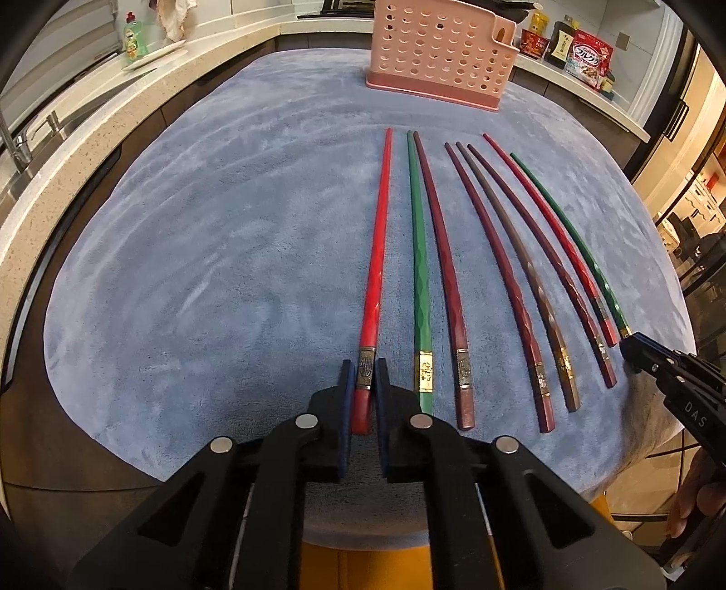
### Judging from the image, how far is the blue-grey plush mat at [218, 253] from point [571, 136]? Report lengths in centimetres.
about 52.4cm

### Depth estimate for point [362, 114], please. Report lengths in centimetres.
about 23.9cm

### How far from point [334, 368] is point [362, 114]? Report lengths in centimetres.
about 24.4cm

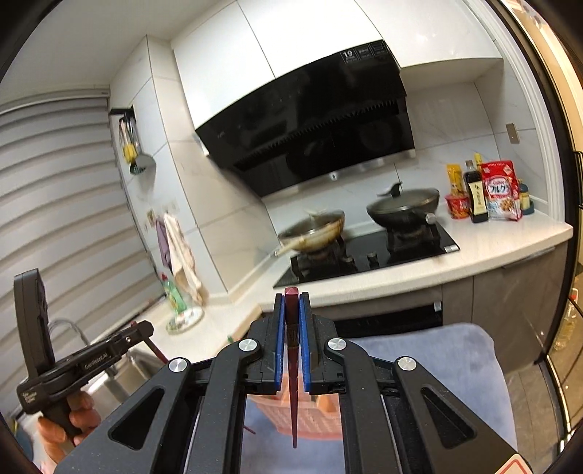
### Judging from the image, how far is the holder at [306, 419] from point [135, 275]? Report lengths in centimetres.
about 109.4cm

### Depth estimate for the holder at [306, 419], please. Report lengths in centimetres.
about 29.1cm

### How far from point [347, 194] is point [451, 250]? Report lengths in centimetres.
about 66.5cm

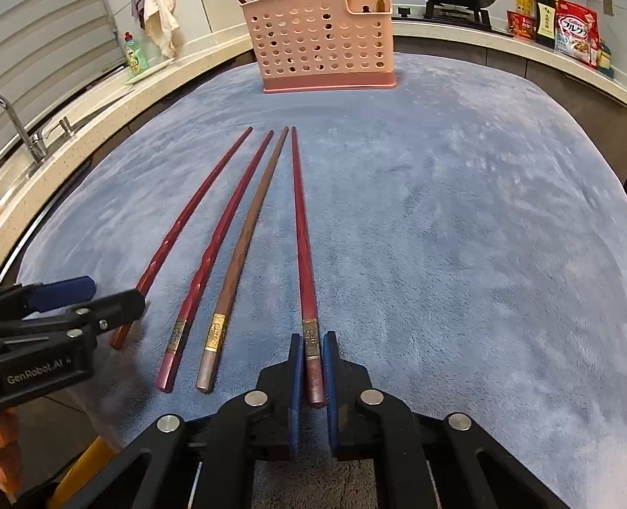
### Judging from the image, how far is the brown chopstick at [249, 235] from the red chopstick at [217, 245]? Report lengths in centimetres.
about 2.2cm

### Depth estimate for point [347, 472], please. Report lengths in centimetres.
about 8.6cm

### How far from the pink perforated utensil basket at [322, 43] is the table at [474, 249]? Report lengths in centimetres.
about 30.3cm

